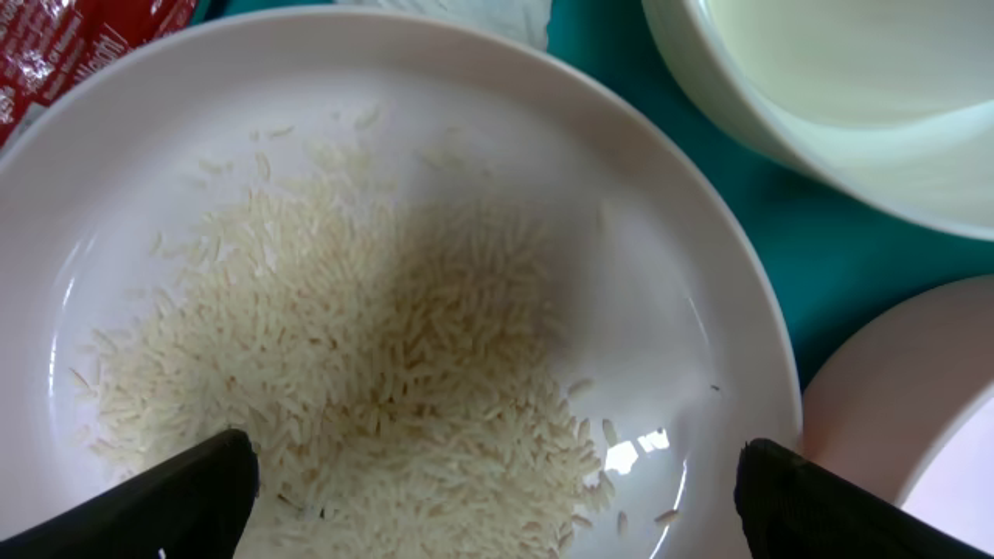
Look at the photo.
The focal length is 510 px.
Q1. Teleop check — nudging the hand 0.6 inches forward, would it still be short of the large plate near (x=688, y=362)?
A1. yes

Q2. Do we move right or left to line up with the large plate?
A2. right

